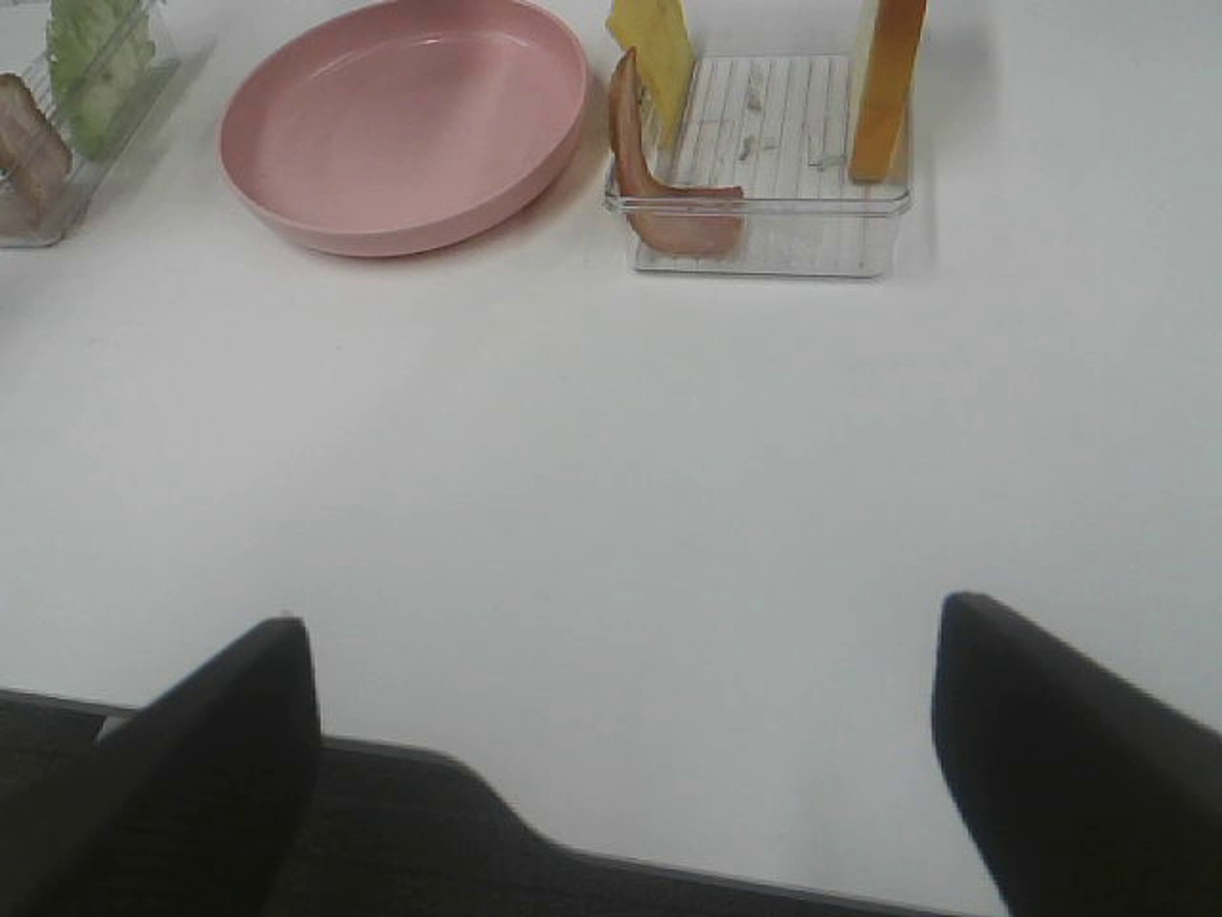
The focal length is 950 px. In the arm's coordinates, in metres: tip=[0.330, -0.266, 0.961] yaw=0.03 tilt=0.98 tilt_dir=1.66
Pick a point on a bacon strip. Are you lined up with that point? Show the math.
Bacon strip: pixel (697, 237)
Going straight down, the gripper lands: below the picture
Error right in the picture ≈ 0.030 m
Error up in the picture ≈ 0.277 m
Picture right, in the arm's axes = (cos(yaw), sin(yaw)) = (cos(0.03), sin(0.03)) = (1.000, 0.030)
Picture up, in the arm's axes = (-sin(yaw), cos(yaw)) = (-0.030, 1.000)
Move = error right × picture right + error up × picture up = 0.030 × (1.000, 0.030) + 0.277 × (-0.030, 1.000) = (0.022, 0.278) m
Goal = tip + move = (0.330, -0.266) + (0.022, 0.278) = (0.352, 0.012) m
Distance to move = √(0.022² + 0.278²) = 0.279 m
Lined up (within 0.02 m)? 0.279 ≥ 0.02, so no
